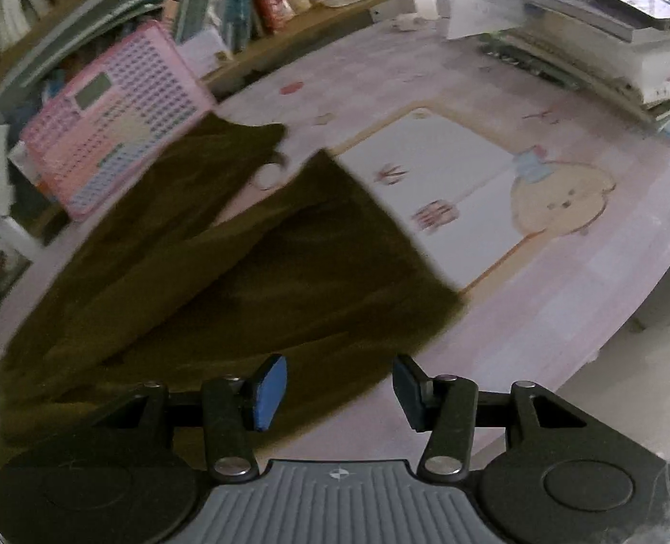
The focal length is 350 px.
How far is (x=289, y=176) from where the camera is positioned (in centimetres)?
34.1

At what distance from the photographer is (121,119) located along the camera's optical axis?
18.59 inches

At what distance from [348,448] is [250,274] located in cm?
14.9

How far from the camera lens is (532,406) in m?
0.073

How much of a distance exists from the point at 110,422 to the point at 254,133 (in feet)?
1.274

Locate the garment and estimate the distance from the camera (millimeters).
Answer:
(253,264), 274 millimeters

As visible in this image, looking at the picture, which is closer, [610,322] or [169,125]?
[610,322]

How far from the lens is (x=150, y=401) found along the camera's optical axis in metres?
0.076

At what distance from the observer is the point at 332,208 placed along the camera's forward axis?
0.921 feet

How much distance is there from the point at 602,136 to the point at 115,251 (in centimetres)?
53.2

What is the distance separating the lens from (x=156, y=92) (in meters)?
0.479

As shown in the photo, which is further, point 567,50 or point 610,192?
point 567,50

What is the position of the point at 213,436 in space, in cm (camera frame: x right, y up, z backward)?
(-2.5, -3.3, -6.4)

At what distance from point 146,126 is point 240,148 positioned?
0.240 metres

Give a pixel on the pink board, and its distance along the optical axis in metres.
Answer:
(118, 135), 0.478 metres

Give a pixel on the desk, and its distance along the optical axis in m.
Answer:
[541,303], 0.192 m

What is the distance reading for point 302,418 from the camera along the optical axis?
0.653ft

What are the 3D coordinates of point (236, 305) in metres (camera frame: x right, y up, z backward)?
(-0.073, -0.024, -0.258)

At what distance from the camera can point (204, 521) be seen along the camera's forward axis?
0.041 meters
